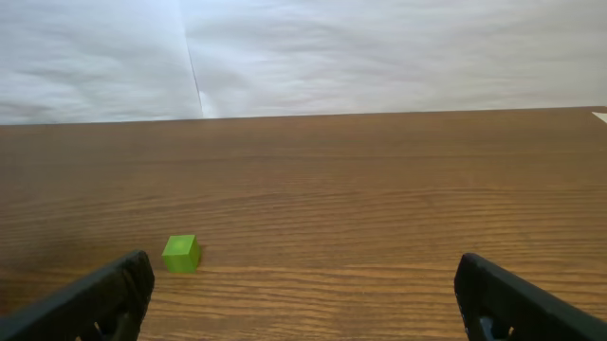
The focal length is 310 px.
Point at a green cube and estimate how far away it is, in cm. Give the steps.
Pixel: (182, 250)
Edge pixels: (162, 253), (200, 253)
Span in the image = 200 - 162 = 38 px
Real span: about 3.7 cm
Distance = focal length * real span / span in the image = 310 * 3.7 / 38 = 30.2 cm
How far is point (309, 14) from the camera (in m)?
0.54
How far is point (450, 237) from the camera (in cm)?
33.8
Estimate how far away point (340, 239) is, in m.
0.35
